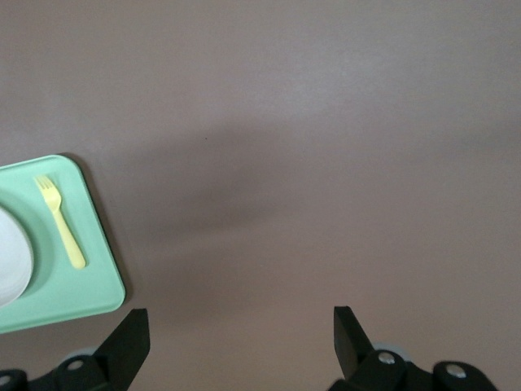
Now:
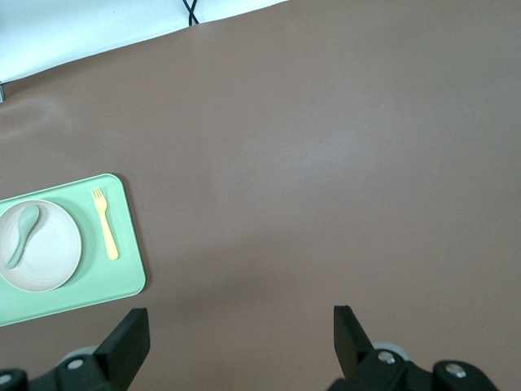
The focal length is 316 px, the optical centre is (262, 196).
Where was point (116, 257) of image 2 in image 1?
[82, 264]
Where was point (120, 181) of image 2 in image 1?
[75, 164]
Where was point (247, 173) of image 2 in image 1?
[258, 156]
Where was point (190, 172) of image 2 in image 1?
[175, 153]
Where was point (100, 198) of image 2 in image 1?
[50, 189]
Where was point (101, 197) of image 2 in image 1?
[51, 187]
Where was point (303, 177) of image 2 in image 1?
[337, 163]
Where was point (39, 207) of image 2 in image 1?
out of view
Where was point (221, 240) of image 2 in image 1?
[222, 244]
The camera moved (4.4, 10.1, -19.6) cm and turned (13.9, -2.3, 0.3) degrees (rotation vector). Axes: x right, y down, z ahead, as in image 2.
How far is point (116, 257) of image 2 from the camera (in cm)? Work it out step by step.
Match in image 1: (82, 264)
Lens distortion: small
With the camera's turn undone = (82, 264) rotated by (-13.9, 2.3, -0.3) degrees = (84, 349)
Parallax in y = 349 − 257 = 92 px
Pixels from centre = 349 − 196 = 153 px
Depth = (focal length × move down − pixels from centre × move ahead) / parallax = (316 × 10.1 − 153 × (-19.6)) / 92 = (3191.6 − (-2998.8)) / 92 = 6190.4 / 92 = 67.3 cm
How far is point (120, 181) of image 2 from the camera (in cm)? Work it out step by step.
Match in image 1: (75, 164)
Lens distortion: small
With the camera's turn undone = (75, 164) rotated by (-13.9, 2.3, -0.3) degrees = (91, 242)
Parallax in y = 242 − 181 = 61 px
Pixels from centre = 242 − 196 = 46 px
Depth = (focal length × move down − pixels from centre × move ahead) / parallax = (316 × 10.1 − 46 × (-19.6)) / 61 = (3191.6 − (-901.6)) / 61 = 4093.2 / 61 = 67.1 cm
